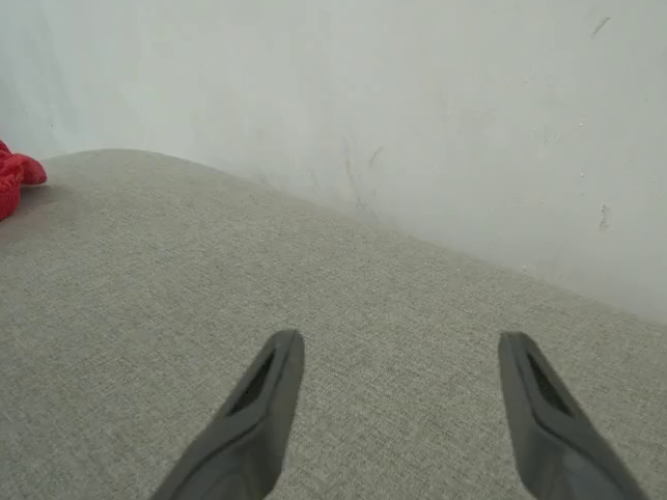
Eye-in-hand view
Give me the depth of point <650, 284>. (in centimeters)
35
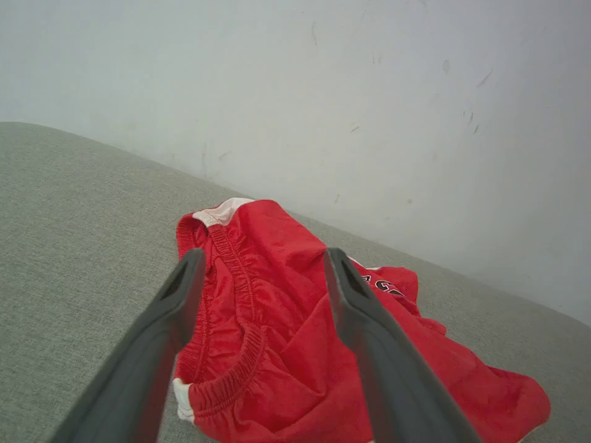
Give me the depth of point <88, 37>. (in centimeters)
46
